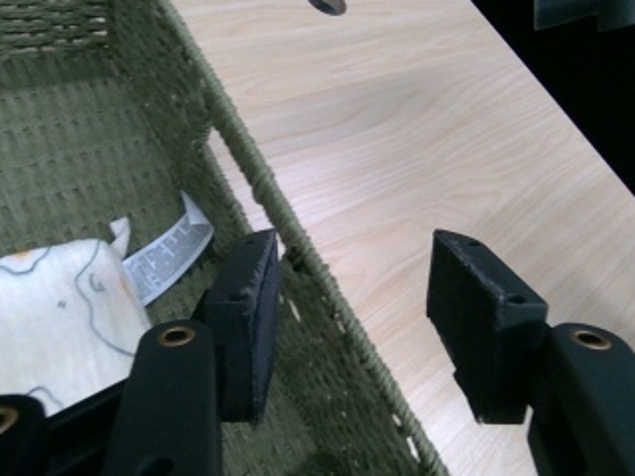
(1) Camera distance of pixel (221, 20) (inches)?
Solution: I'd say 15.5 in.
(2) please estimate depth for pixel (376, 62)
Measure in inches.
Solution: I'd say 17.8 in.
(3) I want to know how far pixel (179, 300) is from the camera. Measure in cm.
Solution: About 26.5 cm from the camera.
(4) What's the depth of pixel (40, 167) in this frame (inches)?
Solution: About 10.7 in from the camera.
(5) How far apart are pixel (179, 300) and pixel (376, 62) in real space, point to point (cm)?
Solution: Roughly 32.7 cm.
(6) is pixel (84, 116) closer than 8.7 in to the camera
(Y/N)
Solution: N.
